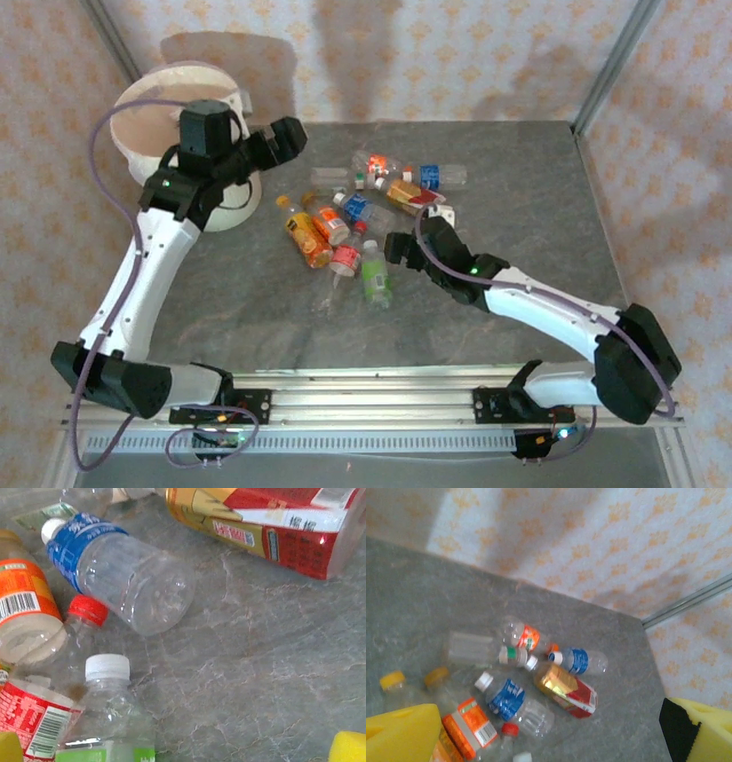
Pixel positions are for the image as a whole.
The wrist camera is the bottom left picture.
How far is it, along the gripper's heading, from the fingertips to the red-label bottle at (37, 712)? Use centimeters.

9.3 centimeters

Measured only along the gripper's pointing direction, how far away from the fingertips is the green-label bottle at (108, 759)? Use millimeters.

58 millimeters

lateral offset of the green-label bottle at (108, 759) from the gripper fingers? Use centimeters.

left by 3.9 centimeters

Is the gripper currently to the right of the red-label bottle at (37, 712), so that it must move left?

yes

